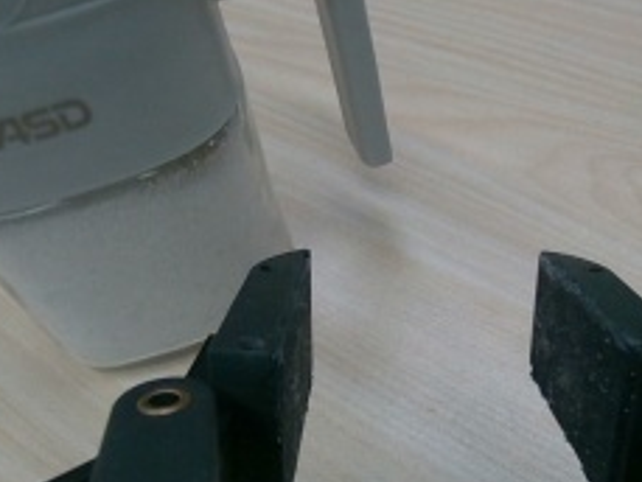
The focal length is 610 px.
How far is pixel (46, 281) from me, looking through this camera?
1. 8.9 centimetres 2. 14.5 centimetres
2.
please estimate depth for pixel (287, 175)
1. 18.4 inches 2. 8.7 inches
2.
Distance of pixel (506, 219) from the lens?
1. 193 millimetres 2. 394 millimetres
1.
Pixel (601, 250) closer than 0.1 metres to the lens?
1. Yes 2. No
2.
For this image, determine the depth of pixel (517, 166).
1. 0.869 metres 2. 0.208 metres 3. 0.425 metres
2.
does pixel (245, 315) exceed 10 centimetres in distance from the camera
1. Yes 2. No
2.
